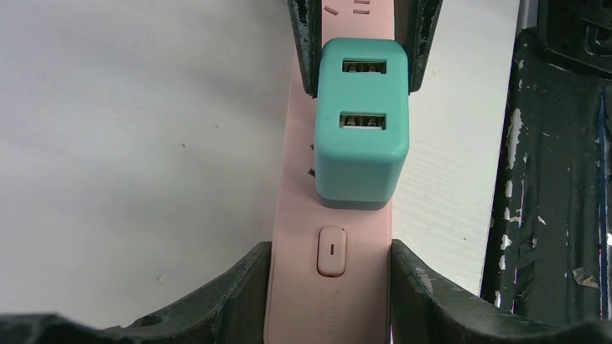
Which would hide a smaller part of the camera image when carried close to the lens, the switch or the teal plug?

The switch

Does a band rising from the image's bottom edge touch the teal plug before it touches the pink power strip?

No

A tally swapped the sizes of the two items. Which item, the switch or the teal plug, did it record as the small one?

The teal plug

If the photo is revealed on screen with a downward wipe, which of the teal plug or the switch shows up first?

The teal plug

